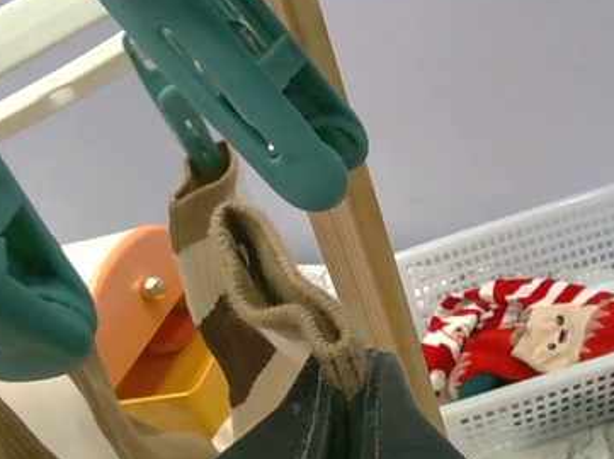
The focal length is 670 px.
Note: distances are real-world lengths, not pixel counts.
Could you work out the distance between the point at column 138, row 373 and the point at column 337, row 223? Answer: Just about 42.9 centimeters.
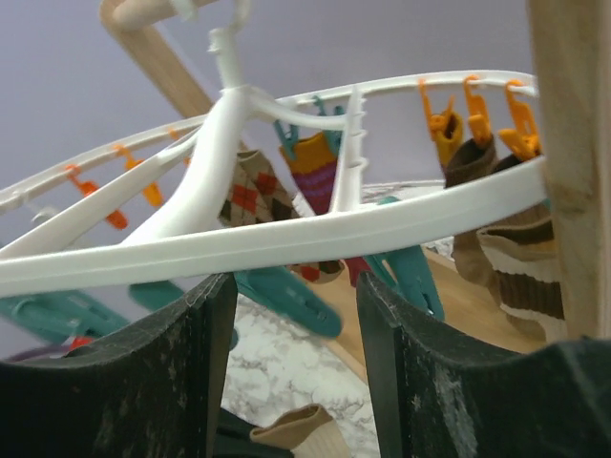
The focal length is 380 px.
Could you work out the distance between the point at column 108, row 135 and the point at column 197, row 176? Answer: Just about 62.0 centimeters.
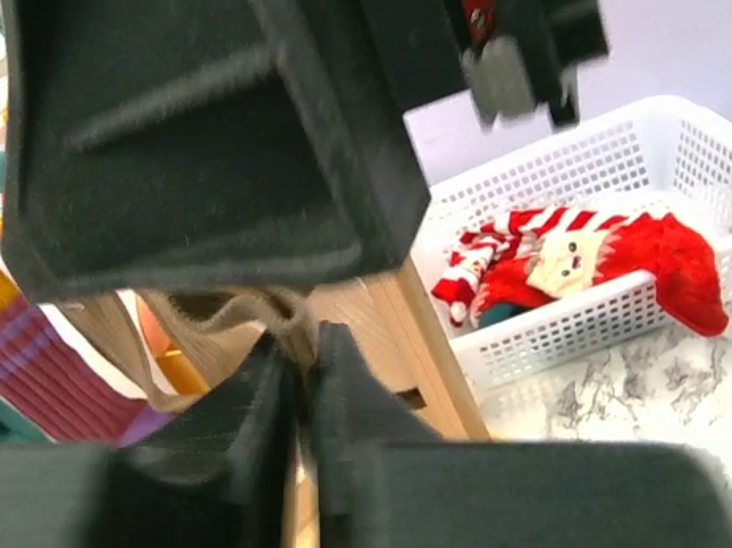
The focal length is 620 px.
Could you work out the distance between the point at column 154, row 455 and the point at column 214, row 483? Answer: Just about 1.2 centimeters.
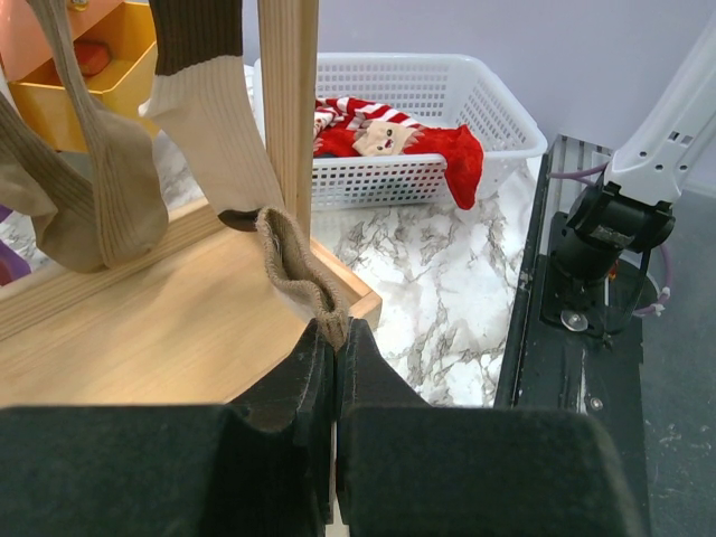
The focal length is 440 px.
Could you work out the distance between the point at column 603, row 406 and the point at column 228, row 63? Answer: Just about 45.5 centimeters.
